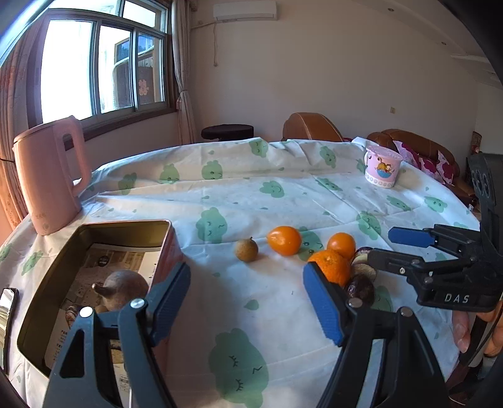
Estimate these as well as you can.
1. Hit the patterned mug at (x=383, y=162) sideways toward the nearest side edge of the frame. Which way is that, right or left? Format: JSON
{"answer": "right"}
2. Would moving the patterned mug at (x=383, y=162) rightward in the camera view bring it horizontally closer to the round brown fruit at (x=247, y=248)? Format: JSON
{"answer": "no"}
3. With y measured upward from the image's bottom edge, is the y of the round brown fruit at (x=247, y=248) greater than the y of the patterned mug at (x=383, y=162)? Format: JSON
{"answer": "no"}
